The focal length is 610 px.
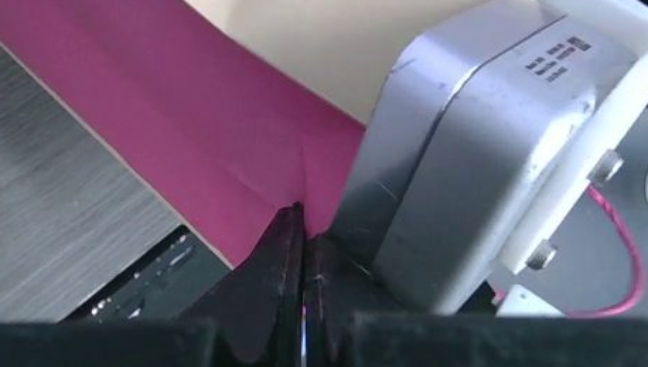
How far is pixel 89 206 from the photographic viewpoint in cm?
32.5

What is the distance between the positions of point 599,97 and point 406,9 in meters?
0.04

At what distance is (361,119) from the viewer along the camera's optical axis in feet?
0.34

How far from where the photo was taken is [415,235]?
93 millimetres

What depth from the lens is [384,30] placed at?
109 mm

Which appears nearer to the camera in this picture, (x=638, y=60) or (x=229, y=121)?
(x=638, y=60)

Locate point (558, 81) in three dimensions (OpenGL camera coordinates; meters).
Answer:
(0.030, 0.013, -0.078)

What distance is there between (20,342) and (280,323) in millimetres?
50

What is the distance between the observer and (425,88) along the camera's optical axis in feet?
0.26

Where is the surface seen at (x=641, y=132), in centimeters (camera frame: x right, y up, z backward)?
(35.5, 5.7, -68.4)

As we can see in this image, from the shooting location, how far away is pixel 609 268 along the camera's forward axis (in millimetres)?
679

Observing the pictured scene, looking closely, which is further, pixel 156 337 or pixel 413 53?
pixel 413 53

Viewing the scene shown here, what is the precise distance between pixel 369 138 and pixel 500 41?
0.074 feet

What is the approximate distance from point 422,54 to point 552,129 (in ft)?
0.06

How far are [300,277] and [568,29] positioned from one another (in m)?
0.06

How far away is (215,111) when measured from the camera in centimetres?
13.6

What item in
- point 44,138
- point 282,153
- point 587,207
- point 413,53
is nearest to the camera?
point 413,53

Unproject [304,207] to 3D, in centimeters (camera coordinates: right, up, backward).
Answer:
(-0.4, -0.5, -13.1)

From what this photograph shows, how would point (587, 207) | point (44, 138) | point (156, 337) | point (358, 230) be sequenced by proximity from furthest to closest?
1. point (587, 207)
2. point (44, 138)
3. point (358, 230)
4. point (156, 337)

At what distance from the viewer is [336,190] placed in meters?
0.12

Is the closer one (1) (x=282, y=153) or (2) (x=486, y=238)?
(2) (x=486, y=238)

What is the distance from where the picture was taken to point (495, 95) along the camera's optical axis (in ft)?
0.25
